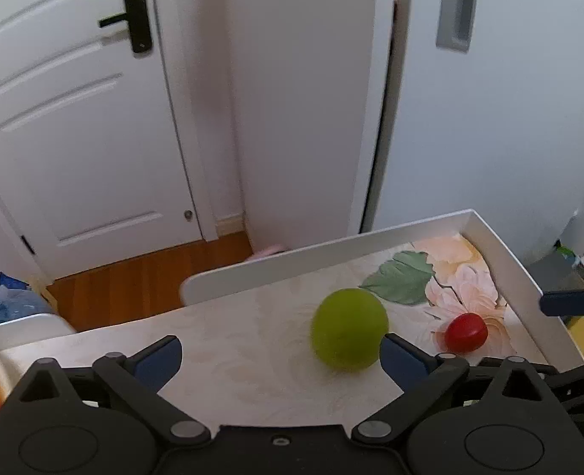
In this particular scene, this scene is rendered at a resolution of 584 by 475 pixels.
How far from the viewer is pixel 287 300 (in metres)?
0.24

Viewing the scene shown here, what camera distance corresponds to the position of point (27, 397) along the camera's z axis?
57mm

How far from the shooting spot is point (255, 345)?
8.48 inches

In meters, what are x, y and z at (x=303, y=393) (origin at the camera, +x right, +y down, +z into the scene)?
(0.008, 0.102, 0.192)

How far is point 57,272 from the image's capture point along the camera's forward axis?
114.0 centimetres

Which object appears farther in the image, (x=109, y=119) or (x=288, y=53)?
(x=109, y=119)

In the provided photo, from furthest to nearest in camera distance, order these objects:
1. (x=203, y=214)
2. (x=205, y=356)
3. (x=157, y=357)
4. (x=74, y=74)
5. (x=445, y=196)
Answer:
(x=203, y=214) > (x=74, y=74) > (x=445, y=196) > (x=205, y=356) > (x=157, y=357)

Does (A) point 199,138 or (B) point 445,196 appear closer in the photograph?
(B) point 445,196

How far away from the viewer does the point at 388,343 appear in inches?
4.93

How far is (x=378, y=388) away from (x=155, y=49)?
3.228 ft

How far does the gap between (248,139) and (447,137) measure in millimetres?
615

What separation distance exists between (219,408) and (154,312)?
1034 millimetres

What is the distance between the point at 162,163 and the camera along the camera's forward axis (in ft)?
3.37

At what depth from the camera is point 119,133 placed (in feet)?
2.91

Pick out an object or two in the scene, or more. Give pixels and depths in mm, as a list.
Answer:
- white panelled door [74,120]: 789 mm
- black lever handle [135,14]: 644 mm
- wooden floor [150,278]: 1195 mm

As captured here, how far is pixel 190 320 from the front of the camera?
0.739 feet

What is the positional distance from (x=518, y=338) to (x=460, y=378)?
0.20 m

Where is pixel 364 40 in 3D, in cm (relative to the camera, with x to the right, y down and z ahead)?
(6.0, -16.2, 21.8)
